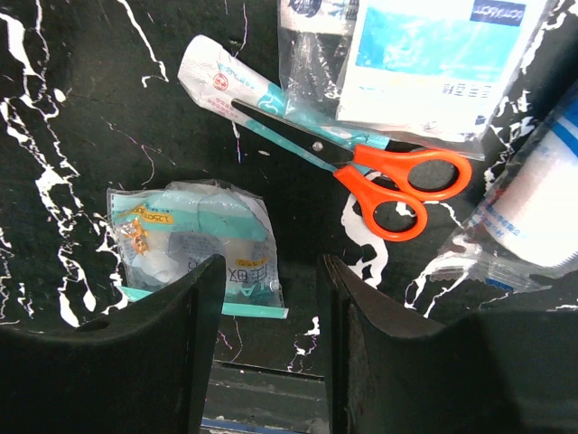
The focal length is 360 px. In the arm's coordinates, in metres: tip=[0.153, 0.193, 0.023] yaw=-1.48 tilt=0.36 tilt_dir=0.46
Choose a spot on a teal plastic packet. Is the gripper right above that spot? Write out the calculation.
Teal plastic packet: at (167, 230)
Spot straight below the gripper: (271, 256)
Offset right in the image ~ -0.042 m
Offset up in the image ~ 0.013 m
Image right, in the arm's axes = (cos(yaw), sin(yaw)) = (cos(-1.48), sin(-1.48)) = (0.091, -0.996)
Image up, in the arm's axes = (-sin(yaw), cos(yaw)) = (0.996, 0.091)
Move = offset right * image right + offset up * image up = -0.042 * (0.091, -0.996) + 0.013 * (0.996, 0.091) = (0.009, 0.043) m
Goal = tip + move = (0.153, 0.193) + (0.009, 0.043) = (0.162, 0.236) m
Distance to move = sqrt(0.009**2 + 0.043**2) = 0.044 m
Lined up (within 0.02 m)? 0.044 >= 0.02, so no
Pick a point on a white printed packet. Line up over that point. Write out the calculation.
White printed packet: at (432, 65)
Spot straight below the gripper: (271, 256)
Offset right in the image ~ 0.048 m
Offset up in the image ~ 0.079 m
Image right, in the arm's axes = (cos(yaw), sin(yaw)) = (cos(-1.48), sin(-1.48)) = (0.091, -0.996)
Image up, in the arm's axes = (-sin(yaw), cos(yaw)) = (0.996, 0.091)
Move = offset right * image right + offset up * image up = 0.048 * (0.091, -0.996) + 0.079 * (0.996, 0.091) = (0.083, -0.041) m
Goal = tip + move = (0.153, 0.193) + (0.083, -0.041) = (0.236, 0.152) m
Distance to move = sqrt(0.083**2 + (-0.041)**2) = 0.093 m
Already lined up (within 0.02 m)? 0.093 >= 0.02, so no
